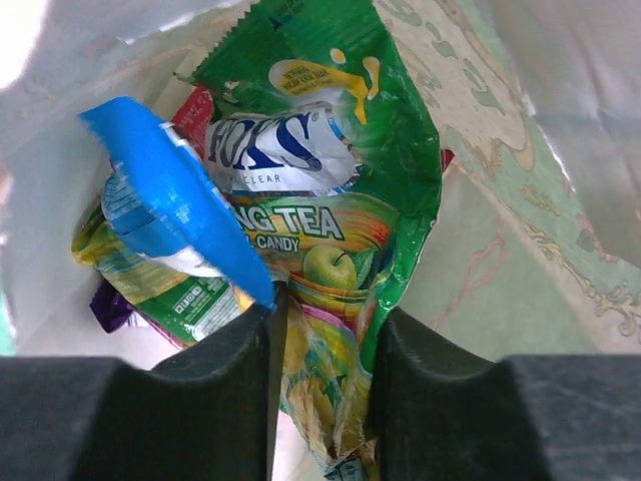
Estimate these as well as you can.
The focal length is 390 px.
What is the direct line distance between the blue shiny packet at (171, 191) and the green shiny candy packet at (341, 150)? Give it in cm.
5.0 cm.

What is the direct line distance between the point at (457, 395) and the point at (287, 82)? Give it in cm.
10.9 cm.

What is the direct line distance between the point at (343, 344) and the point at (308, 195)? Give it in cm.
4.7 cm.

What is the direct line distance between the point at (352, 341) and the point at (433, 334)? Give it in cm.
2.9 cm.

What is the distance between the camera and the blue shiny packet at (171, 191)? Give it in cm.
10.4 cm.

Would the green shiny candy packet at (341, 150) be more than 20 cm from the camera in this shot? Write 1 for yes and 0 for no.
0

